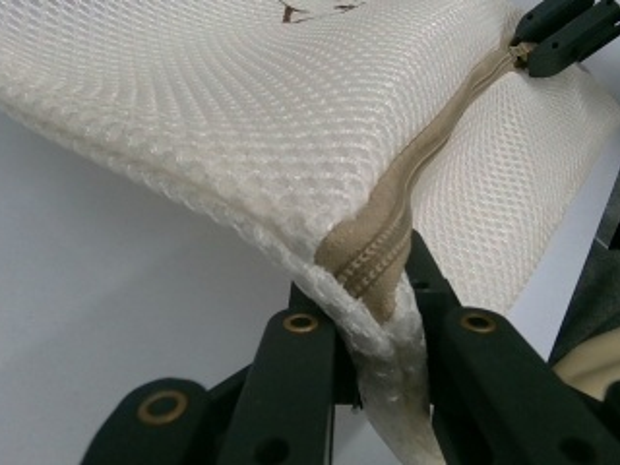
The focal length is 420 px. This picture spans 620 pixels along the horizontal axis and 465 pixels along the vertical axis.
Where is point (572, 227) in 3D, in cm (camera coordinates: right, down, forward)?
(13.3, -0.2, 20.8)

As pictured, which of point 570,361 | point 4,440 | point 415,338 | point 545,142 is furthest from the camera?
point 570,361

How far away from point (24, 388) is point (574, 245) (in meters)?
0.226

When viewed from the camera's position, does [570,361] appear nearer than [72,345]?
No

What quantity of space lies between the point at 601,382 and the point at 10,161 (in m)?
0.268

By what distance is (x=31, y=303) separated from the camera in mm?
110

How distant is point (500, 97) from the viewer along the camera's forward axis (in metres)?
0.194

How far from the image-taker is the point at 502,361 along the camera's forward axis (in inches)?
2.27

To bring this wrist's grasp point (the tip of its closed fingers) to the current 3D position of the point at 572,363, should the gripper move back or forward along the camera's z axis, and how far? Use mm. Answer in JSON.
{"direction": "forward", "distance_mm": 124}

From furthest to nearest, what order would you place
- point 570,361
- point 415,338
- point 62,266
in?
1. point 570,361
2. point 62,266
3. point 415,338

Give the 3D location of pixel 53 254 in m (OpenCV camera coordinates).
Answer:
(-0.071, 0.006, 0.118)

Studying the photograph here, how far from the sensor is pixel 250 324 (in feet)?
0.410

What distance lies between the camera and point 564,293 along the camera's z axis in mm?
187

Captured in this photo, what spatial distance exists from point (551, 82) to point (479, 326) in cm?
20.8

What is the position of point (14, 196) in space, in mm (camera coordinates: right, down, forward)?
(-84, -10, 121)

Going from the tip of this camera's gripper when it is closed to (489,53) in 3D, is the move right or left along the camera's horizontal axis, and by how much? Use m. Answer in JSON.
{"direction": "right", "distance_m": 0.074}

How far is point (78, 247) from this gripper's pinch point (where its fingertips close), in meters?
0.078

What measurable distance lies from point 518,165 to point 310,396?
158 mm

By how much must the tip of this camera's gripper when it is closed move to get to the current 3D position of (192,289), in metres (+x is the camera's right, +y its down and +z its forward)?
(-0.047, 0.009, 0.011)

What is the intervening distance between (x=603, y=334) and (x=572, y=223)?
89 millimetres

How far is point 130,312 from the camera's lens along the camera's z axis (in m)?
0.116

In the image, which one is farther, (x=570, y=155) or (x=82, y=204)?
(x=570, y=155)

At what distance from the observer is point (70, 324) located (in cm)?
11.1

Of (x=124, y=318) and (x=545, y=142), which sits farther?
(x=545, y=142)

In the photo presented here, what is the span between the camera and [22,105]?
9.5cm

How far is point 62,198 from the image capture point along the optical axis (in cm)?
12.3

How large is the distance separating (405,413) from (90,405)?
0.251ft
